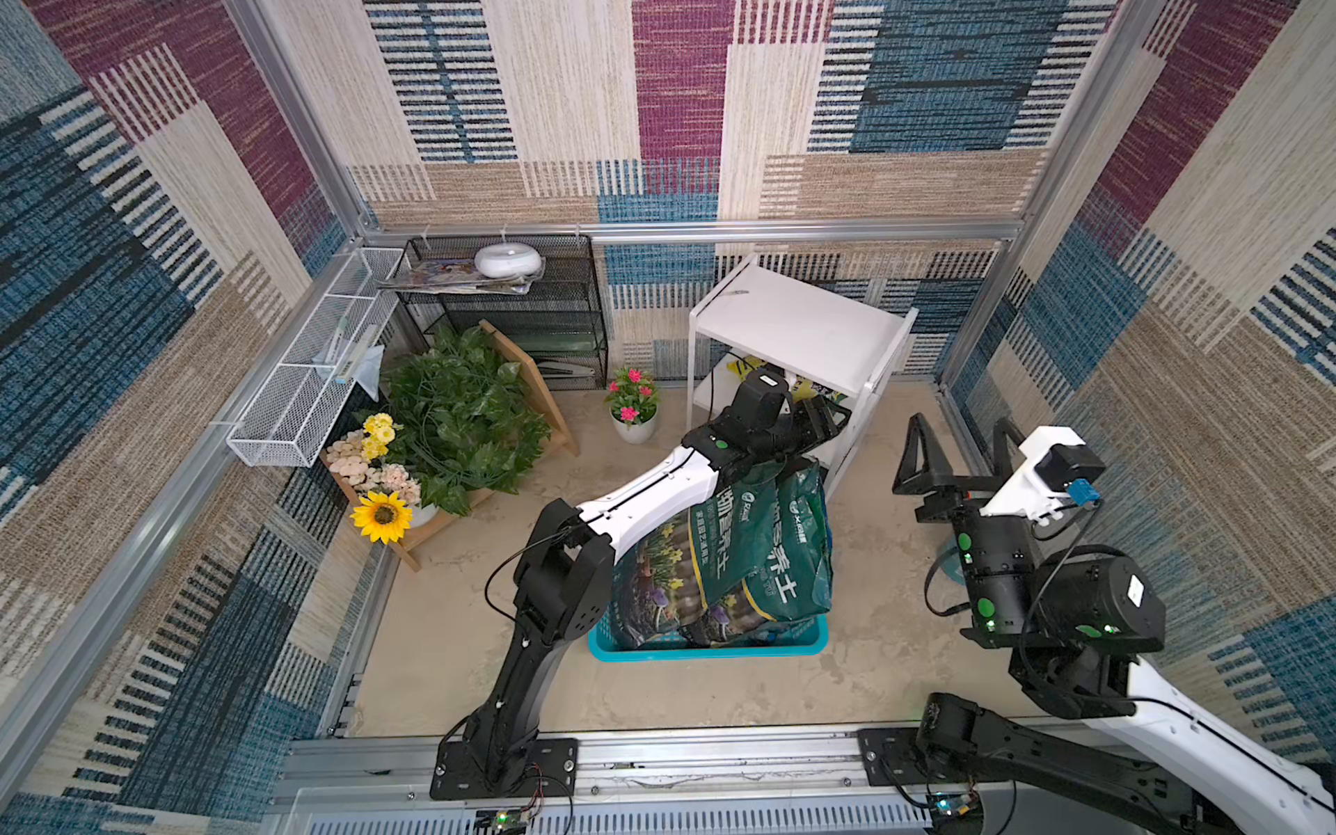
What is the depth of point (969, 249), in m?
1.019
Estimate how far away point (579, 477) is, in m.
1.073
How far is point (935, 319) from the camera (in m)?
1.146
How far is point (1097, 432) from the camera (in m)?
0.832
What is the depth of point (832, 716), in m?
0.797
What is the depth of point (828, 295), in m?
0.882
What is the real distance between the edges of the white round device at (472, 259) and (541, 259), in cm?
11.5
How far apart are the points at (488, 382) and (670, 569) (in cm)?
42.4
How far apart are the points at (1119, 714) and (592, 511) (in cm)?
48.8
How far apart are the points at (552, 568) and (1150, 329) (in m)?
0.855
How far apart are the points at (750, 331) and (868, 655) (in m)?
0.554
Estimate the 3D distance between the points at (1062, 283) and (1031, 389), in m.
0.192
